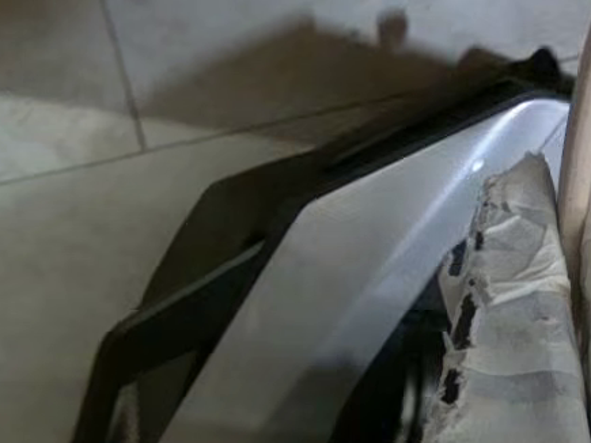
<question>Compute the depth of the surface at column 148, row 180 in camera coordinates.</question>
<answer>approximately 29.5 inches</answer>
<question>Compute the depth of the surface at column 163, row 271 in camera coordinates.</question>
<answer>approximately 28.2 inches</answer>
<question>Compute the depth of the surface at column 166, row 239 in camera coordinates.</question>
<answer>approximately 30.4 inches</answer>
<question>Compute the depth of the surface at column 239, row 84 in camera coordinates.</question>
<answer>approximately 28.7 inches</answer>
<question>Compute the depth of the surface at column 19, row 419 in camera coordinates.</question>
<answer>approximately 32.0 inches</answer>
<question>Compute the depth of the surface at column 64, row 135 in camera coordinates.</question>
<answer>approximately 28.5 inches</answer>
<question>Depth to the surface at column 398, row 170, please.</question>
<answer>approximately 20.2 inches</answer>
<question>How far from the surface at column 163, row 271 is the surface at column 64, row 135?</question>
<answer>approximately 5.0 inches</answer>
